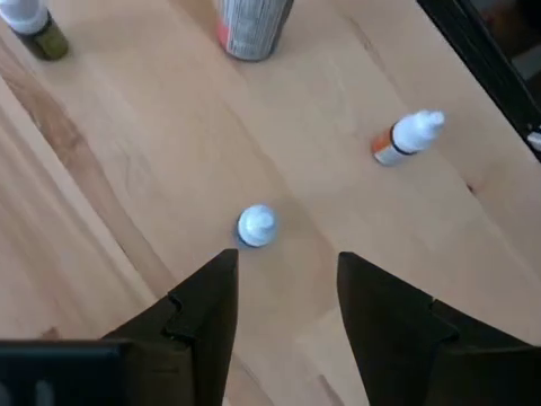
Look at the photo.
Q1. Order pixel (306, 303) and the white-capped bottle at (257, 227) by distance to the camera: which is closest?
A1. Pretty sure it's the white-capped bottle at (257, 227).

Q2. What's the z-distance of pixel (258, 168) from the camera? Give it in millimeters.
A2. About 203 millimetres from the camera.

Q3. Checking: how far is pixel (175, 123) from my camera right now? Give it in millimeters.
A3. Depth: 197 millimetres.

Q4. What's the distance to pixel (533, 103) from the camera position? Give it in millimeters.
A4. 232 millimetres from the camera.

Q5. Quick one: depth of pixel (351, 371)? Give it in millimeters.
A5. Depth: 195 millimetres.

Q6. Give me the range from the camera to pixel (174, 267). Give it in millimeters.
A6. Around 187 millimetres.

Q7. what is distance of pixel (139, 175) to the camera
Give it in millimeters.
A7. That's 191 millimetres.

